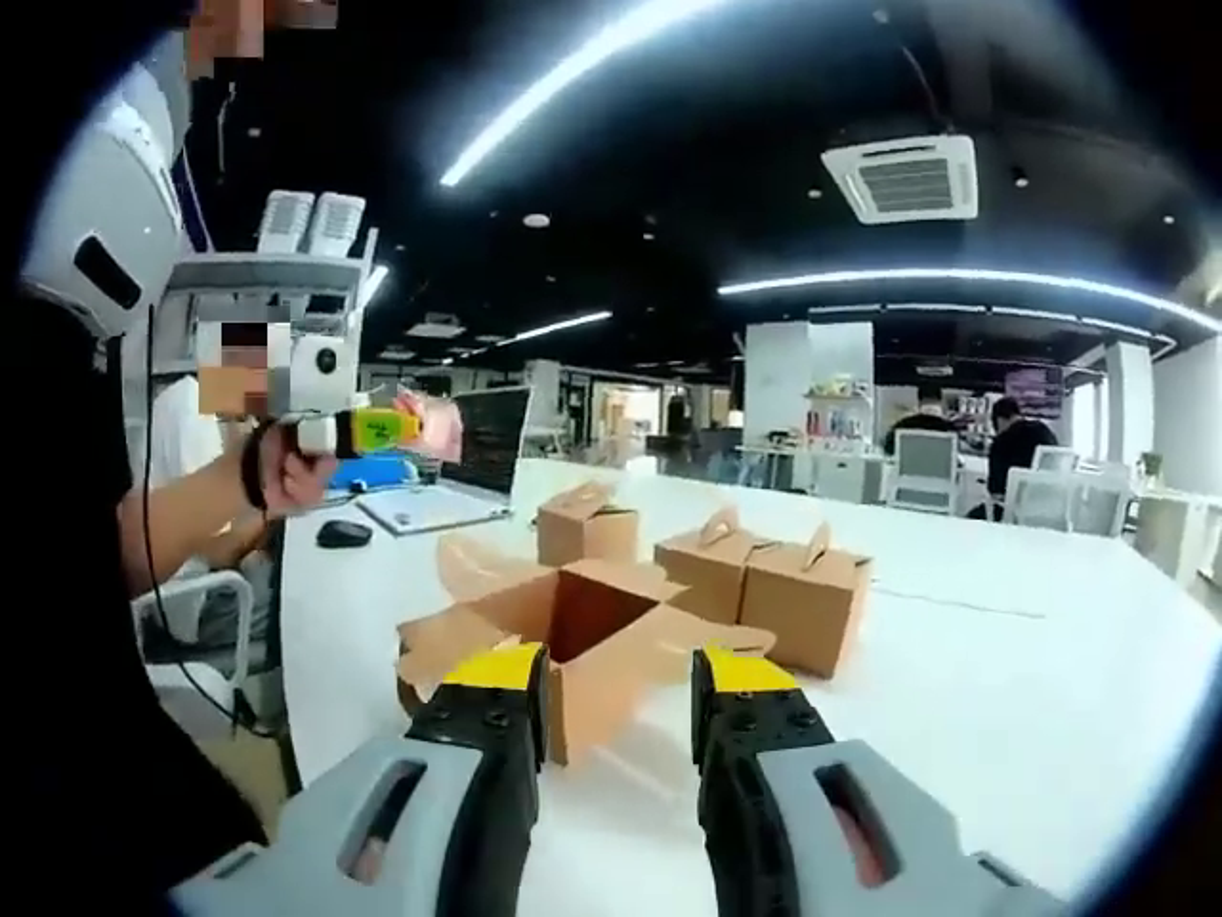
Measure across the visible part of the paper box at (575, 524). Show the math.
Real size ~ 13.0 cm
Edges: (538, 526), (639, 521)
Size in the image = sqrt((639 - 538)**2 + (526 - 521)**2) = 101 px
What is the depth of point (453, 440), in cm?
24.9
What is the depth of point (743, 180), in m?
2.216
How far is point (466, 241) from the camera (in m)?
3.347
